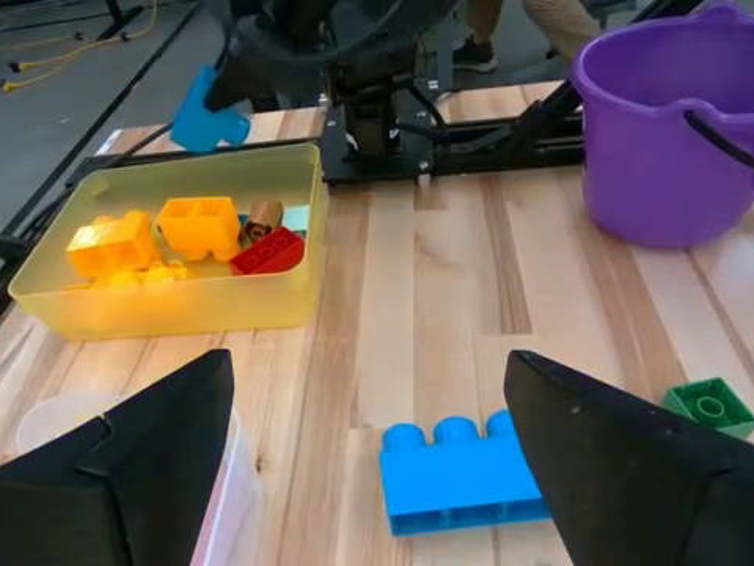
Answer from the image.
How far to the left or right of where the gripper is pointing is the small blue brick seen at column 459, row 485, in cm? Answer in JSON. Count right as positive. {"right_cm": 6.1}
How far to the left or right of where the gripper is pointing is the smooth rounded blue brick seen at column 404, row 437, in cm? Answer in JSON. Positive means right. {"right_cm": 3.5}
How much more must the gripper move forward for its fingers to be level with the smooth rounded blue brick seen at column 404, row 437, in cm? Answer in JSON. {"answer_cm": 16.0}
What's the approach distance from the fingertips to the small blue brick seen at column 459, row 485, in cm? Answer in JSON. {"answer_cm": 12.8}
